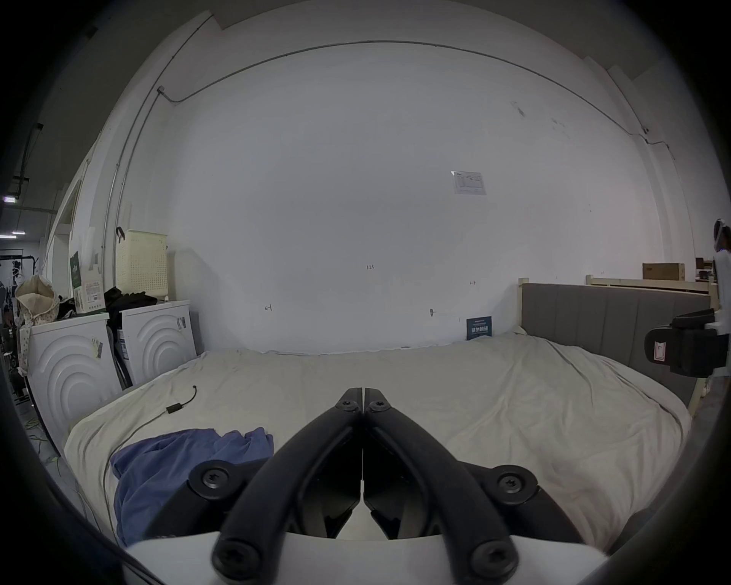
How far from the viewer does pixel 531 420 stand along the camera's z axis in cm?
38.7

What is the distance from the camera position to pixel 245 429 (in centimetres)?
45.6

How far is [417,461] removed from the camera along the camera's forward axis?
0.174 feet

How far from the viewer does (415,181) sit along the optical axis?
3.856 feet

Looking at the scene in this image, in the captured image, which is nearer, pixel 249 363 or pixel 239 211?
pixel 249 363

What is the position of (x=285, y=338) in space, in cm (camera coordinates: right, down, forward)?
(-49.1, 27.2, 125.7)

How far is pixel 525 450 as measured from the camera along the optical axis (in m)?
0.30

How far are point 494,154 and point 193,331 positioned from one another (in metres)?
2.55

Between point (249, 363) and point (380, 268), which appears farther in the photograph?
point (380, 268)

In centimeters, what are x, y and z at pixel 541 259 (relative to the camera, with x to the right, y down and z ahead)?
(121.2, -23.9, 116.9)

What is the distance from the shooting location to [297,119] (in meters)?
1.16

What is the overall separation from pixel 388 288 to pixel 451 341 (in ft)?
1.63

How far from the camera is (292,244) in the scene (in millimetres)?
1226

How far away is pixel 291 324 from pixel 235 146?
1.40 m

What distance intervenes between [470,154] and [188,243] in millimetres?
2115

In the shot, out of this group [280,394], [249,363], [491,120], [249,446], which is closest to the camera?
[249,446]

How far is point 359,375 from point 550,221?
5.392ft

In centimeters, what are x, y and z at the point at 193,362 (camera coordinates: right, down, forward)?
(-93.1, 37.0, 89.4)

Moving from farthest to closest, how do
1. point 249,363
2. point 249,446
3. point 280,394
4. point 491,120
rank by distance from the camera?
point 491,120 → point 249,363 → point 280,394 → point 249,446

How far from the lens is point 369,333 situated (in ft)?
4.06

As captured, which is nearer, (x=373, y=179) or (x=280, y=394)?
(x=280, y=394)

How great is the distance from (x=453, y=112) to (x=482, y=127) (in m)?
0.24

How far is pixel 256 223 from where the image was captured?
1.23m
